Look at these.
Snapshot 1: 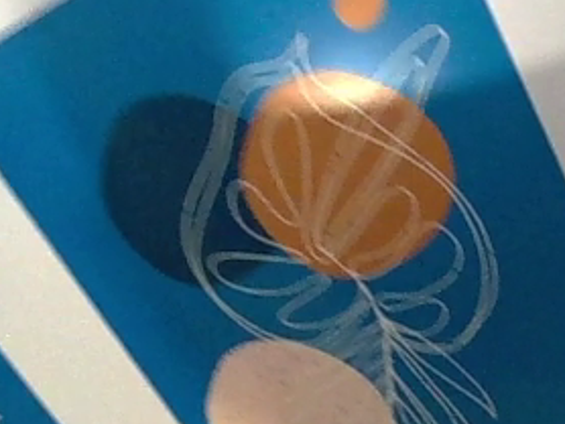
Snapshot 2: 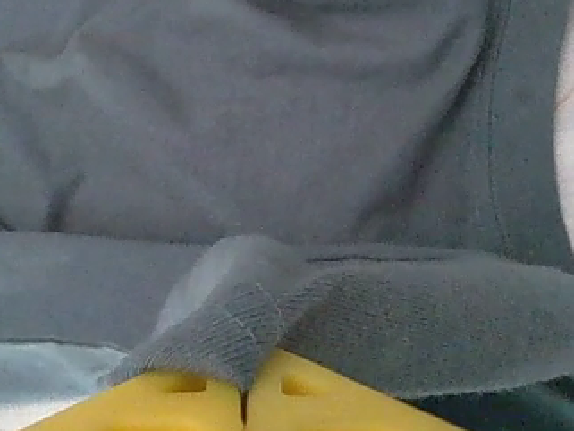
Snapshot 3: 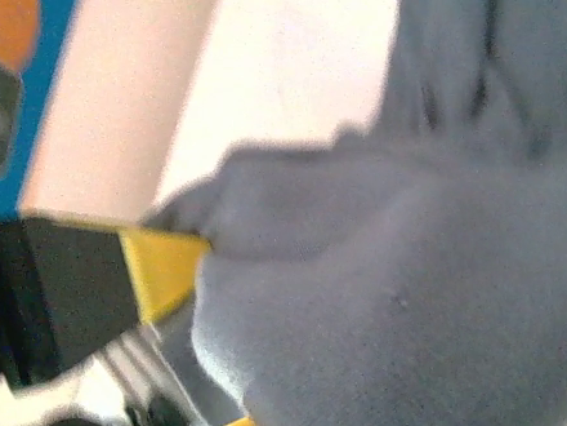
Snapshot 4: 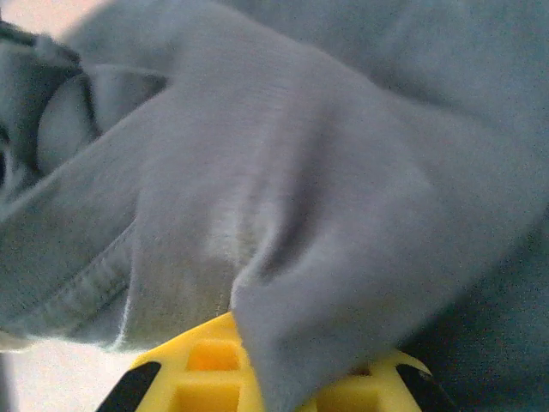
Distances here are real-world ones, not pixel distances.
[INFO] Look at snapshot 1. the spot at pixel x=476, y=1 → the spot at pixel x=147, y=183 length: 29.1 centimetres
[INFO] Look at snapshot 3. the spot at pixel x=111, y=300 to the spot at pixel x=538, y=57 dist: 23.8 centimetres
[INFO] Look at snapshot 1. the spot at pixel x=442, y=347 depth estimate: 62.2 centimetres
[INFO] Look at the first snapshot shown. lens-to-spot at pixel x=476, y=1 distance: 50.4 centimetres
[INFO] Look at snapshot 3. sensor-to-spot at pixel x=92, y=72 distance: 62.0 centimetres
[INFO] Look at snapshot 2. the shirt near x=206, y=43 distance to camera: 36.3 centimetres
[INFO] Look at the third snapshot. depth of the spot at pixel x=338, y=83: 41.0 centimetres
